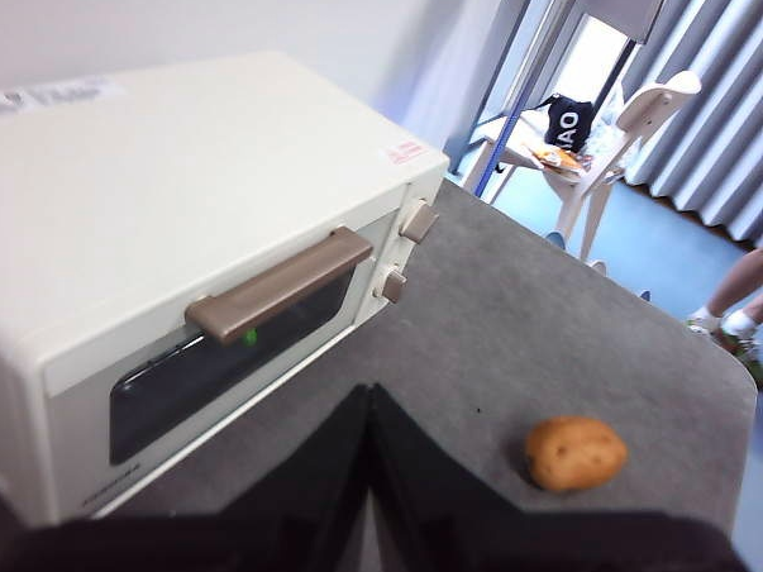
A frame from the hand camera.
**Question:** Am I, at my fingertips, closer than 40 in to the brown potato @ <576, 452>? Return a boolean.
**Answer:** true

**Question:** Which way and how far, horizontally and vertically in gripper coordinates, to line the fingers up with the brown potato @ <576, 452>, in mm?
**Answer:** 175 mm right / 229 mm down

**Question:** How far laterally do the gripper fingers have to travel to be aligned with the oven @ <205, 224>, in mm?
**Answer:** 93 mm left

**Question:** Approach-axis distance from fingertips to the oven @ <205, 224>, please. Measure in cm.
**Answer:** 21.3 cm

